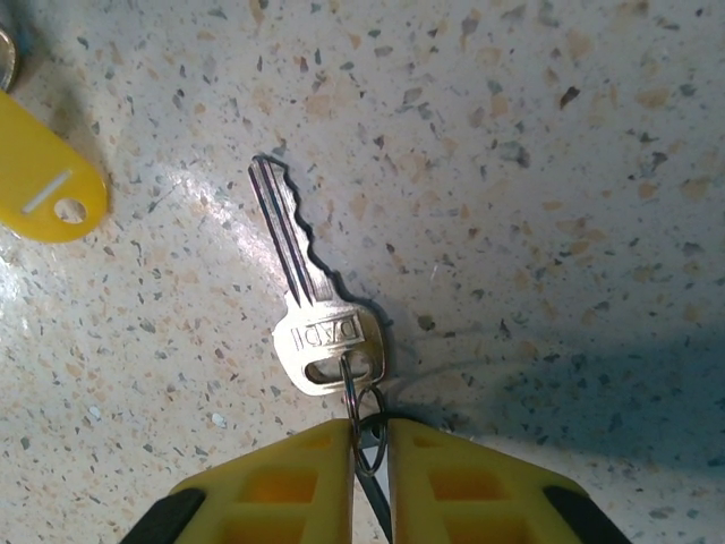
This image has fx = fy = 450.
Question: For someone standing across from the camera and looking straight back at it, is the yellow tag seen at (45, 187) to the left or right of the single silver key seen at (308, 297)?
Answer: right

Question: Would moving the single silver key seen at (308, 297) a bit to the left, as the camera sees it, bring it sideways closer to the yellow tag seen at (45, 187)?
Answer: yes

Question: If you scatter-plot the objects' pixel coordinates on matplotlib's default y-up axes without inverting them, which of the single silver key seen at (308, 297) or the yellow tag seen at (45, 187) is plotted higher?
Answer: the single silver key

